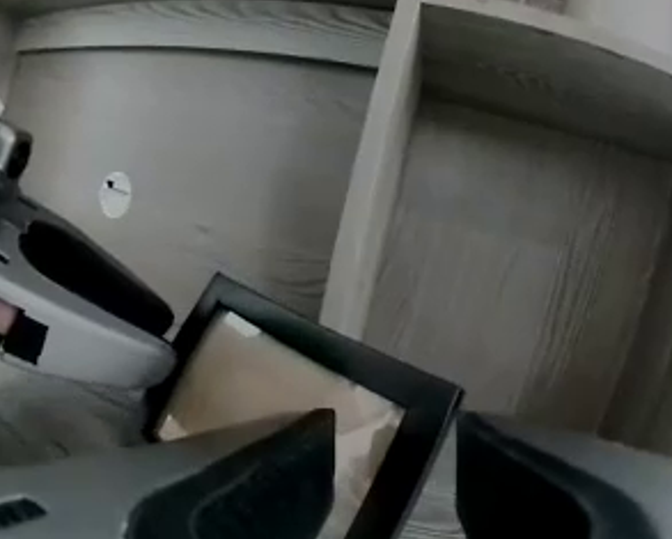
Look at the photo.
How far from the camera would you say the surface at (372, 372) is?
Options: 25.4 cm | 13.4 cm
13.4 cm
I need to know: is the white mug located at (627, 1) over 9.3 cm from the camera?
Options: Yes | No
Yes
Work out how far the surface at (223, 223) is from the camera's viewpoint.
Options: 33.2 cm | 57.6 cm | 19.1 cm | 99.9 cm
33.2 cm
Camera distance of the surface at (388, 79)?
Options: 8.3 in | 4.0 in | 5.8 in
5.8 in
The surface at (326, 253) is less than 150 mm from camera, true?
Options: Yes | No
No
